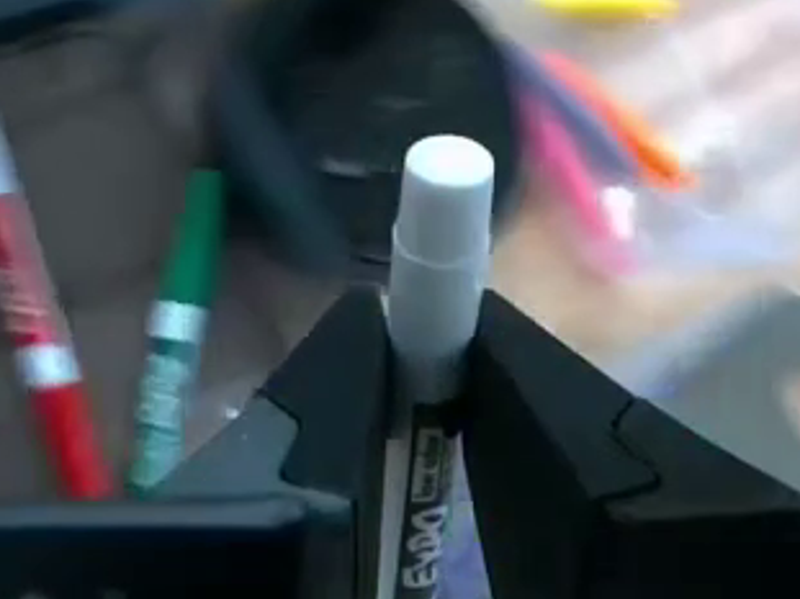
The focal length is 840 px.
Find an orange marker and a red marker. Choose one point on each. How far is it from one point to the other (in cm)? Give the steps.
Orange marker: at (667, 173), depth ~ 38.4 cm
Red marker: at (37, 327), depth ~ 24.8 cm
Gap across the image ~ 24.3 cm
Depth gap = 38.4 - 24.8 = 13.6 cm
Distance = sqrt(gap across the image**2 + depth gap**2) = sqrt(24.3**2 + 13.6**2) = 27.8 cm
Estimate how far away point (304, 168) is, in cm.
27.9
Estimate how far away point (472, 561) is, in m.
0.273
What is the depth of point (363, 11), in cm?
29.0
